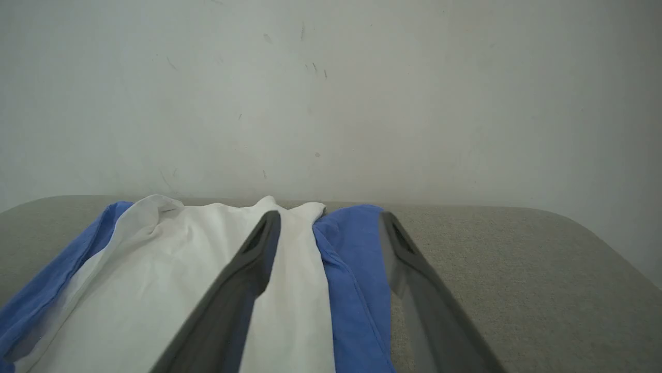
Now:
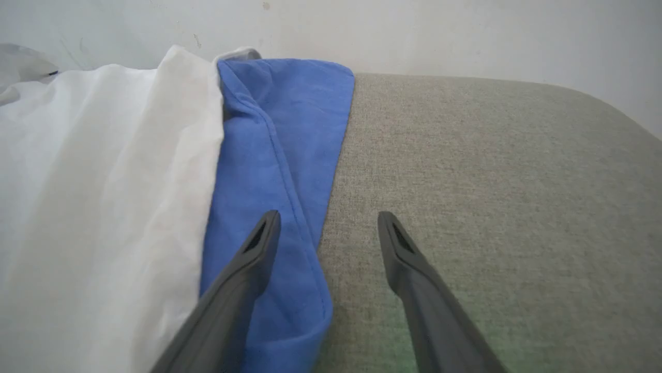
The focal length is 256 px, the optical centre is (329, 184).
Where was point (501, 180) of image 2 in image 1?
[493, 306]
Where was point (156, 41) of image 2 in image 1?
[233, 173]
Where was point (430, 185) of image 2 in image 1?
hidden
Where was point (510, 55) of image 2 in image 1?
[500, 182]
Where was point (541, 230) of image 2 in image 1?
[518, 343]
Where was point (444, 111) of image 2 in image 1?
[452, 249]
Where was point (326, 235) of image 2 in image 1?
[393, 348]
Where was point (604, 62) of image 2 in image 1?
[578, 184]
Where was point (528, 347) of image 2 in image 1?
out of view
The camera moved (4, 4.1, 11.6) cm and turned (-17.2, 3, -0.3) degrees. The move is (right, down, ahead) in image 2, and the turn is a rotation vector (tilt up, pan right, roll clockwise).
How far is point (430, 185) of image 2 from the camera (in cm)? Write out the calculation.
Same point in image 1: hidden, so can't triangulate
Depth by eye: about 13.6 cm
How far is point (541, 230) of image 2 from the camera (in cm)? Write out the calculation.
Same point in image 1: (518, 343)
Lens distortion: too large to triangulate
Depth by eye: about 11.8 cm
